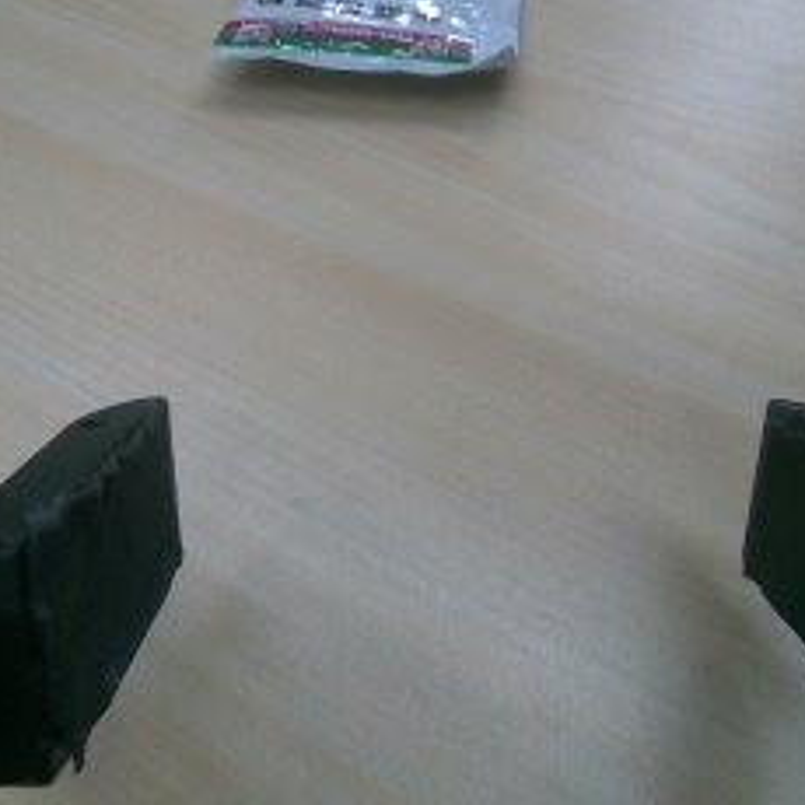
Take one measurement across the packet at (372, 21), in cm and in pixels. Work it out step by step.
Real span ≈ 6.9 cm
Opposite edges: (225, 21), (519, 21)
Span in pixels = 519 − 225 = 294 px
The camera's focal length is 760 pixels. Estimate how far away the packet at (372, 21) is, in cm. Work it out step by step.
Depth = focal length × real span / span in pixels = 760 × 6.9 / 294 = 17.8 cm
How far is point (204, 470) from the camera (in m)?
0.124
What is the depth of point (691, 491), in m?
0.120
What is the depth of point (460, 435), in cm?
12.6
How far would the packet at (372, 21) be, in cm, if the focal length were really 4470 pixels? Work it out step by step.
Depth = focal length × real span / span in pixels = 4470 × 6.9 / 294 = 104.9 cm
